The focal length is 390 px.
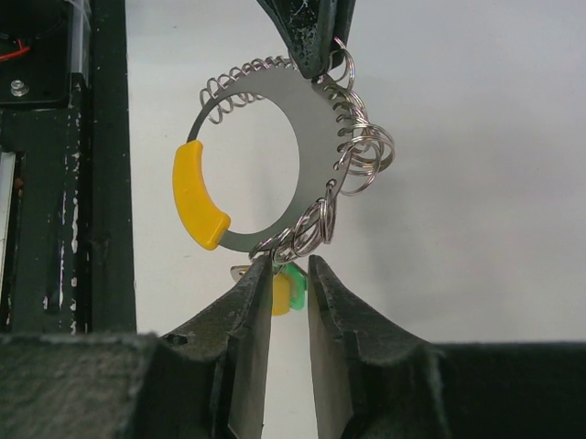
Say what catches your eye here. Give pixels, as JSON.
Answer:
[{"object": "ring", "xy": [318, 119]}]

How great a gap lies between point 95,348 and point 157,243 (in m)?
0.29

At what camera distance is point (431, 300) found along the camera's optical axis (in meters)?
0.33

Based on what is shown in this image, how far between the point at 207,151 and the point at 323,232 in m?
0.24

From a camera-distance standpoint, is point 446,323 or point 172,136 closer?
point 446,323

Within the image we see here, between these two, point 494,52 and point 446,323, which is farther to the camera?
point 494,52

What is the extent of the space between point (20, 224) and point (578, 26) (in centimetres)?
72.1

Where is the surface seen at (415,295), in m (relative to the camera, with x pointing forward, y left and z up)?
(0.331, -0.103, -0.064)

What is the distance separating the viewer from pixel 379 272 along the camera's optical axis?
33.4 centimetres

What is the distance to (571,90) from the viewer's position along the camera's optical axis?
1.606 feet

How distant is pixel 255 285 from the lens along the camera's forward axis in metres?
0.11

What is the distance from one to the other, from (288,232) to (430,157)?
0.30 meters

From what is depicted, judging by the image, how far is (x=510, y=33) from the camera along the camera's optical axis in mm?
519

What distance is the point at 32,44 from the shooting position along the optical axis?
0.36 meters

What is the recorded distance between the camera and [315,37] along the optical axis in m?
0.16

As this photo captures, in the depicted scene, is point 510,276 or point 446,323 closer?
point 446,323

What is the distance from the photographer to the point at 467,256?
14.02 inches

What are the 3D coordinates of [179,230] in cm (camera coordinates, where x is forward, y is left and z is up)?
(32.0, 9.2, -0.9)
